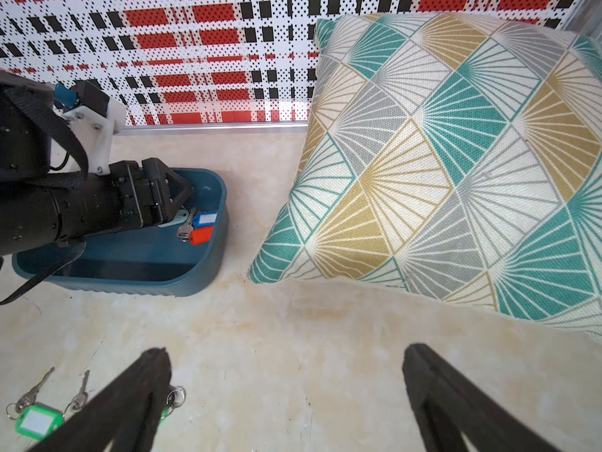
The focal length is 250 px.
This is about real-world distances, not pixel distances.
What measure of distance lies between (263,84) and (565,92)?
17.12 inches

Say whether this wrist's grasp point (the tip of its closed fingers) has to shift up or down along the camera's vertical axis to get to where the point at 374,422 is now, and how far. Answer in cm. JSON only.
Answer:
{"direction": "down", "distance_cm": 12.9}

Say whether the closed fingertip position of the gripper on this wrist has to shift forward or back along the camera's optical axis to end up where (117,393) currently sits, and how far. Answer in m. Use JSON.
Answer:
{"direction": "back", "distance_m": 0.026}

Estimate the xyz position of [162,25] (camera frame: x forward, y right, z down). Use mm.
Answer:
(415, -240, -323)

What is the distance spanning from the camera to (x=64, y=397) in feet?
0.85

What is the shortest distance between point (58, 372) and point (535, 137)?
53.1cm

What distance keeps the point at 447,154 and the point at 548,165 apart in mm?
79

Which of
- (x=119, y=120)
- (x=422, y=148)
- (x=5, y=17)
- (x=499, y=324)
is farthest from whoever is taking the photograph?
(x=5, y=17)

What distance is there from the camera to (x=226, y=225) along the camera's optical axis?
13.92 inches

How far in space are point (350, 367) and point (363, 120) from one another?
24.2cm

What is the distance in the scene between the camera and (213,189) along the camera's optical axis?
0.37 meters

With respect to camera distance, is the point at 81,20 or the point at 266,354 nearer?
the point at 266,354

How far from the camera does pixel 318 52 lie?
1.509 feet

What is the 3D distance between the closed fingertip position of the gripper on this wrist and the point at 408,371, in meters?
0.04

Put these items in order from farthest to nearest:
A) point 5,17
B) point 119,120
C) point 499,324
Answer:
1. point 5,17
2. point 499,324
3. point 119,120

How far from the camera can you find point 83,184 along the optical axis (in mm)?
224

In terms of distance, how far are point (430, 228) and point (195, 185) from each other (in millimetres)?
313

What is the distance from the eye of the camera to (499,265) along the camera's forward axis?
9.19 inches

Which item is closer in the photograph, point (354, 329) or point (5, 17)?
point (354, 329)

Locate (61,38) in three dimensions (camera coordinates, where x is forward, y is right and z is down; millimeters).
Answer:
(422, -435, -316)

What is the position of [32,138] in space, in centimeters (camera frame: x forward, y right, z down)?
(16.2, -18.7, -5.7)

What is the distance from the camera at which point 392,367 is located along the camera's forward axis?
281mm

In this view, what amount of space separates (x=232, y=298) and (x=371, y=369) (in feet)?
0.58

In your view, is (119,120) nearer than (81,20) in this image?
Yes

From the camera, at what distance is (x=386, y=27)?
328mm

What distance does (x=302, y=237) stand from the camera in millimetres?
240

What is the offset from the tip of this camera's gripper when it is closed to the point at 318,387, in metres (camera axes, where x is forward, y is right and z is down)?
(0.174, 0.024, 0.108)
